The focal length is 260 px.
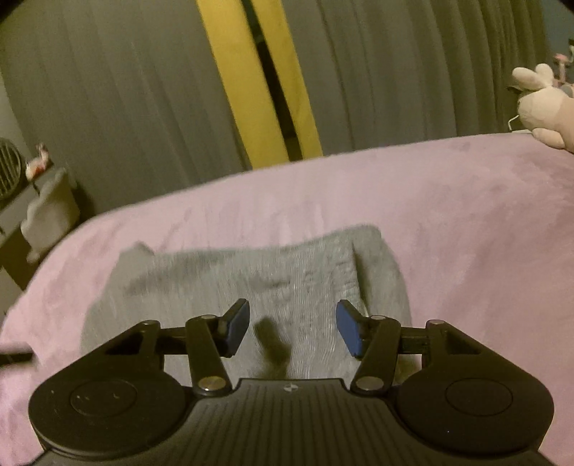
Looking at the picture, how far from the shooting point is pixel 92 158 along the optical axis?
4.117 feet

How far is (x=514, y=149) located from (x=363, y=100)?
2.559ft

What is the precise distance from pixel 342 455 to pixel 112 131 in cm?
163.4

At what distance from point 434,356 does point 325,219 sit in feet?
1.06

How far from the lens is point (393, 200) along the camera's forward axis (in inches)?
15.07

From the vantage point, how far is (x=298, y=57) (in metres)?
0.94

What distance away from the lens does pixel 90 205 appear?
1.48 meters

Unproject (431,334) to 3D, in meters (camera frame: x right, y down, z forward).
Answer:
(0.048, 0.032, 0.079)

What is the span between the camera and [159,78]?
3.189 ft

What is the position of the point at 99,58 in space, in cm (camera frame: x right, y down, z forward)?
(-99.9, -94.1, 84.9)

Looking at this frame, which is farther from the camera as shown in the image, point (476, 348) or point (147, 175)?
point (147, 175)

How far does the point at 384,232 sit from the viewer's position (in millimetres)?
336

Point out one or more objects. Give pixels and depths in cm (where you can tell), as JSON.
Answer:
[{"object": "folded grey pants", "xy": [250, 286]}, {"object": "pink bed", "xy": [466, 214], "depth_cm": 31.5}]

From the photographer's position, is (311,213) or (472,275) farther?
(311,213)

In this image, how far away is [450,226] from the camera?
1.015 ft

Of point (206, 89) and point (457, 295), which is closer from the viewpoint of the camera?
point (457, 295)

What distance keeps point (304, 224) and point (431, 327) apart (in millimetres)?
304

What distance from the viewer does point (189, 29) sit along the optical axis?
0.82 metres
